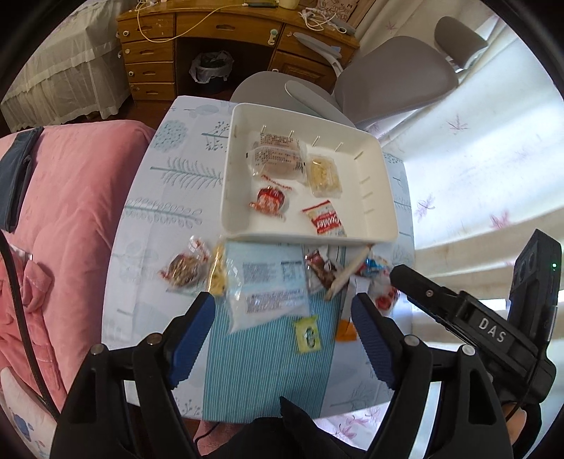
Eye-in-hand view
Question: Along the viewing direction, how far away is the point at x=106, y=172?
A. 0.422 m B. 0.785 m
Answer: A

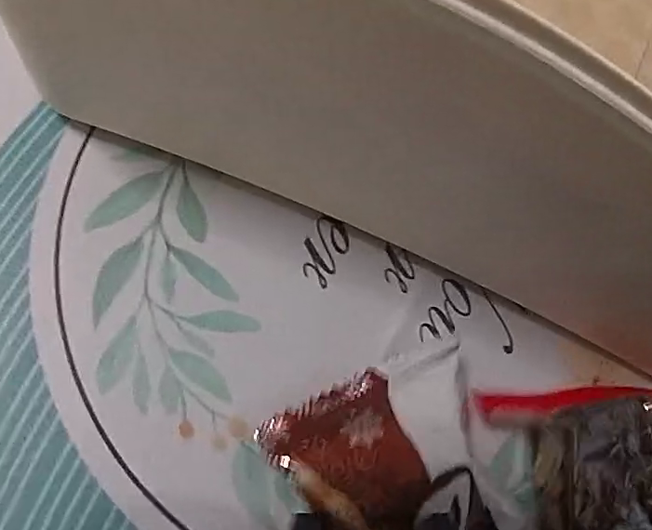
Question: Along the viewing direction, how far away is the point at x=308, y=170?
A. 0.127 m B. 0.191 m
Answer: A

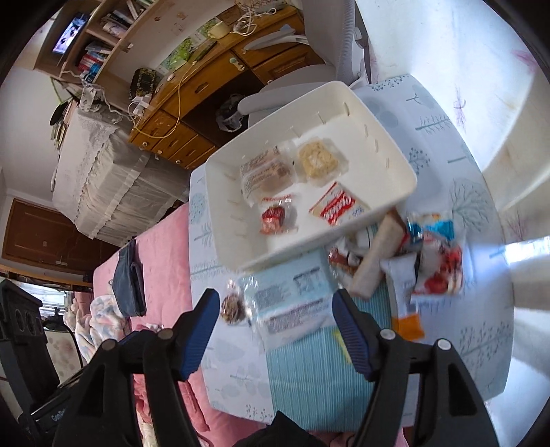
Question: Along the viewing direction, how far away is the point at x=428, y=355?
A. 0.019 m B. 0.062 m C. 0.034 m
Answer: B

